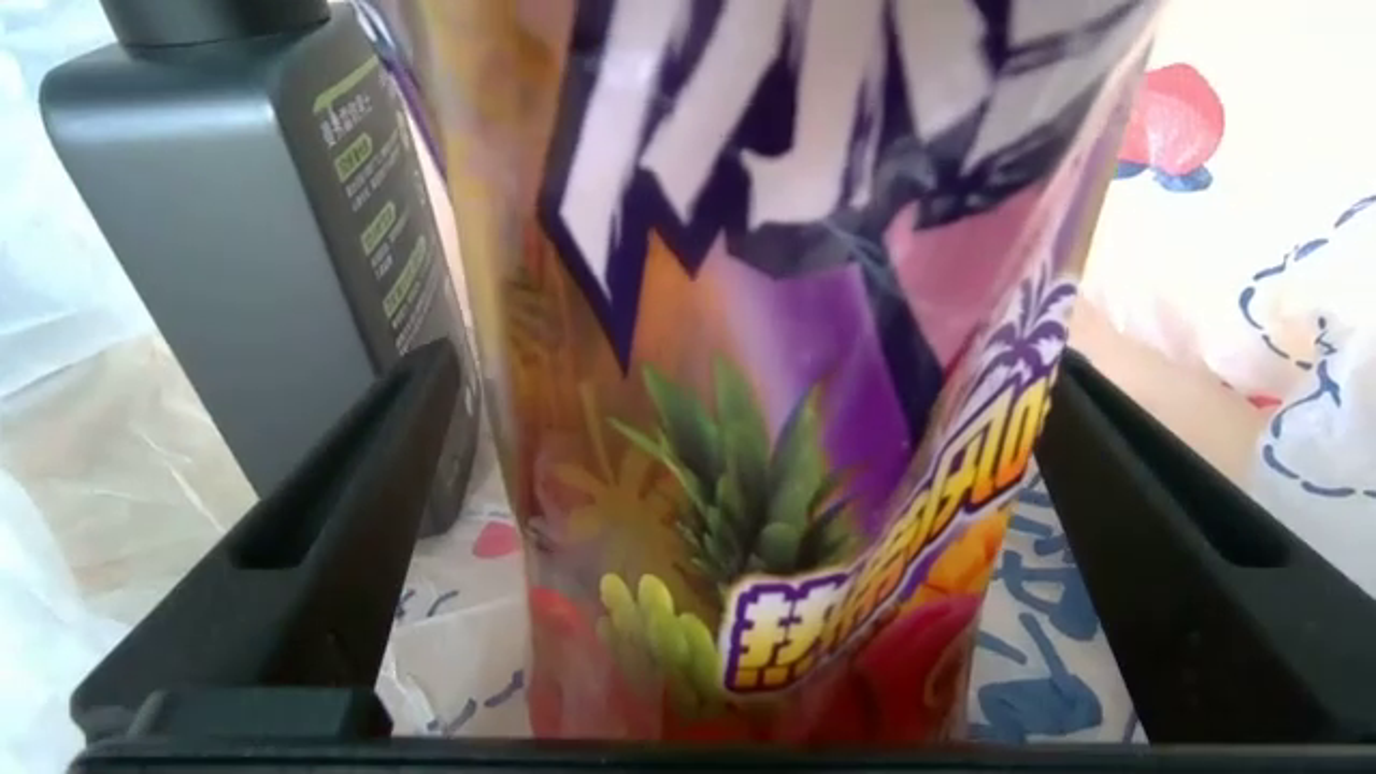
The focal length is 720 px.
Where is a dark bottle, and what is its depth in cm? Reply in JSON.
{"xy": [226, 119], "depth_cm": 10.6}
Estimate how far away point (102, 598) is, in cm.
13.6
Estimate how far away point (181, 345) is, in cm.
12.4
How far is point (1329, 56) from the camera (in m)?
0.123
